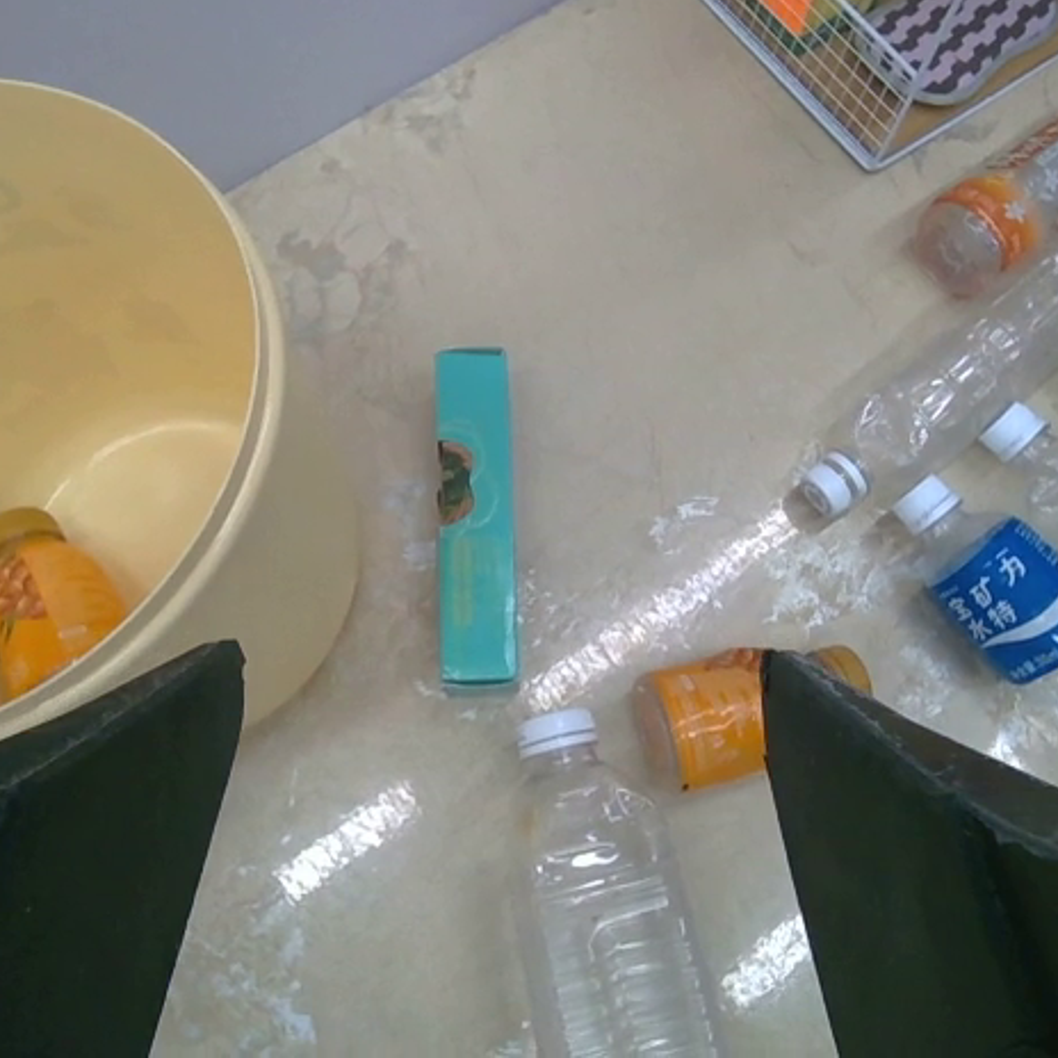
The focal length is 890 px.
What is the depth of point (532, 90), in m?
0.617
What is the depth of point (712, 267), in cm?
57.5
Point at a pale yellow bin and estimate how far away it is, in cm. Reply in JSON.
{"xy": [42, 322], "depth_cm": 43.6}
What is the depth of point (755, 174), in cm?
59.7
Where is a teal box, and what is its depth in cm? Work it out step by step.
Location: (477, 635)
Edge pixels: (473, 349), (480, 689)
Apparent span = √((480 - 473)² + (689 - 349)²) = 340 px
Physical span ≈ 18.8 cm
Depth = focal length × physical span / apparent span = 890 × 18.8 / 340 = 49.2 cm
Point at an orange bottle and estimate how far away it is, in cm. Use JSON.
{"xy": [53, 603], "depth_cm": 42.7}
